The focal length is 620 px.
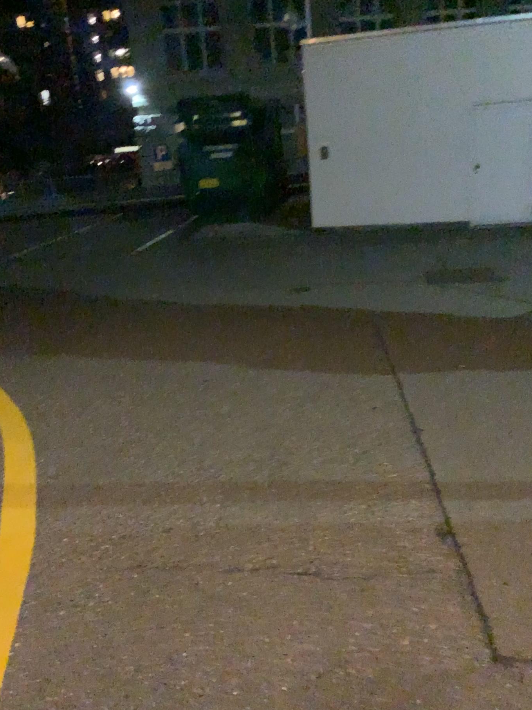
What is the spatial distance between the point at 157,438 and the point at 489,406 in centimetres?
193

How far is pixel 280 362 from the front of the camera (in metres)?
4.79

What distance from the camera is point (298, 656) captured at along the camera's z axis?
74.5 inches

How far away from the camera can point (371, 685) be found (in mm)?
1769

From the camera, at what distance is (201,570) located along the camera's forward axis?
234 cm

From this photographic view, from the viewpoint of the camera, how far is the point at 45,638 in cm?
207

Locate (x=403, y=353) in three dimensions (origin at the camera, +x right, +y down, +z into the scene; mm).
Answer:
(1059, -12, 4776)

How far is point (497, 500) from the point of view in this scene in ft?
8.65

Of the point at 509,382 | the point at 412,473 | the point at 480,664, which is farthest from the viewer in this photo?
the point at 509,382

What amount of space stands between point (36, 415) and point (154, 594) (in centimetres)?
224

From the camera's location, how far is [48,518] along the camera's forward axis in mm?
2828

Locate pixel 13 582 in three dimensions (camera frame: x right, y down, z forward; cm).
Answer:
(-96, 86, 238)

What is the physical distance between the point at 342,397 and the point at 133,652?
90.9 inches

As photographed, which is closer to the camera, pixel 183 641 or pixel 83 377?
pixel 183 641

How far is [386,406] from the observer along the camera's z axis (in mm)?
3790

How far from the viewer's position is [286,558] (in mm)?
2366

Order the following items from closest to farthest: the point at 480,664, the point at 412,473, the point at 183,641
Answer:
the point at 480,664 → the point at 183,641 → the point at 412,473

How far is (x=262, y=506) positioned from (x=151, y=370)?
2276 mm

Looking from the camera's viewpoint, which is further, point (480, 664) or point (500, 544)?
point (500, 544)

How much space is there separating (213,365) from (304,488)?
82.7 inches

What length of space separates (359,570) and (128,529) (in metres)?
1.02

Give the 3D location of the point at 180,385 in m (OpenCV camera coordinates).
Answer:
(-0.60, 0.22, 4.40)

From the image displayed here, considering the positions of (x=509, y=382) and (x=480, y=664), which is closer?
(x=480, y=664)
